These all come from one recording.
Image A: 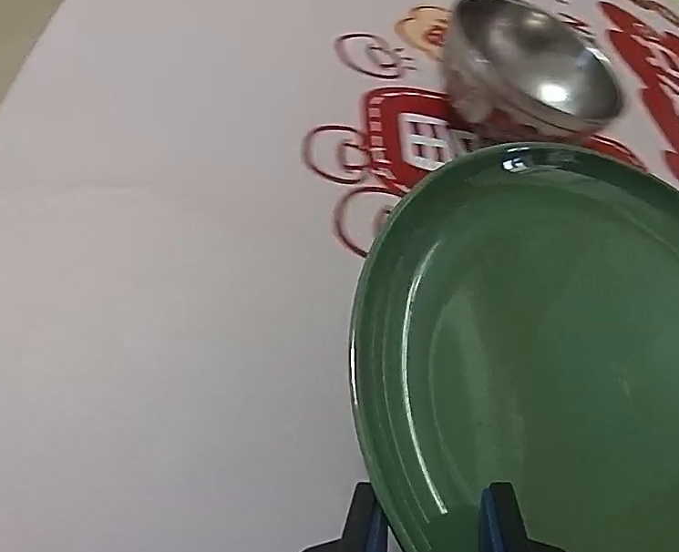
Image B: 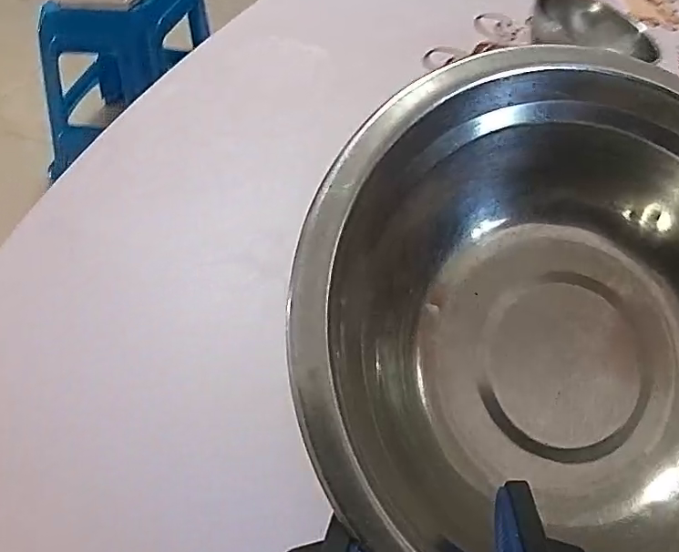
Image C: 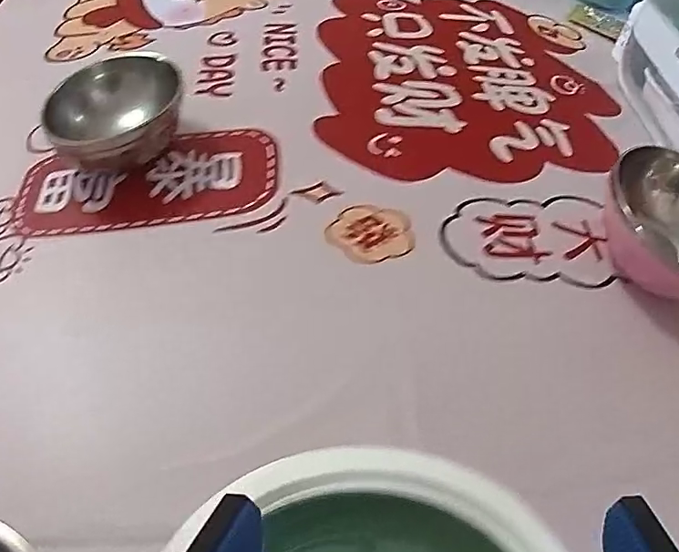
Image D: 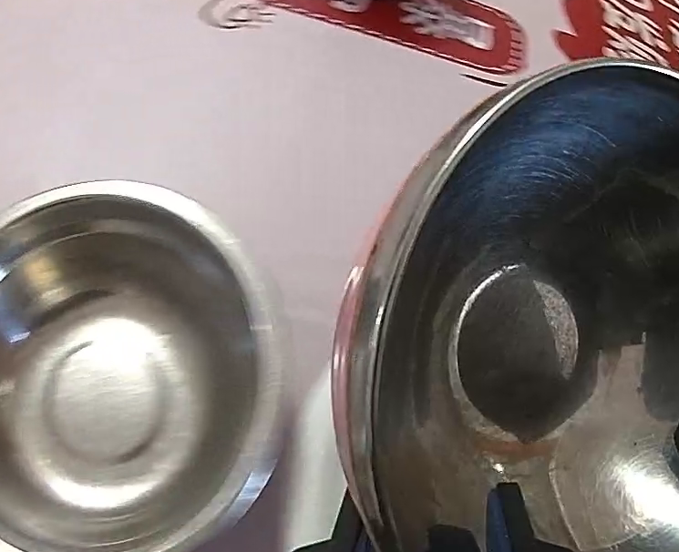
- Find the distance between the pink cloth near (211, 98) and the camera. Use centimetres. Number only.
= 31.3
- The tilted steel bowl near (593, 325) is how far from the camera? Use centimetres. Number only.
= 14.6
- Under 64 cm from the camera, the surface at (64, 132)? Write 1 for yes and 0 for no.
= 1
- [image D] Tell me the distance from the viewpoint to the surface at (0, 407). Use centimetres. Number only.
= 20.6
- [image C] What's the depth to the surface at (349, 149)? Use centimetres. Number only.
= 42.8
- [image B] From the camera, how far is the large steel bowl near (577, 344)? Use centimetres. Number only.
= 15.3
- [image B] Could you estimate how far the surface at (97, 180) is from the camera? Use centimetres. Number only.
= 32.2
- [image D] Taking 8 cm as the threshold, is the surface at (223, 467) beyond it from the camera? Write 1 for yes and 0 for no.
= 1
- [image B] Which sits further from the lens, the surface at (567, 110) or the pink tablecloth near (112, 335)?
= pink tablecloth near (112, 335)
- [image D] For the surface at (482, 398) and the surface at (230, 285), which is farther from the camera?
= surface at (230, 285)
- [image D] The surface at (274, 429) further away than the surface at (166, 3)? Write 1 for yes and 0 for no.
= 0
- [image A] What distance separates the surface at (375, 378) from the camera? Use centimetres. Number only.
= 12.8
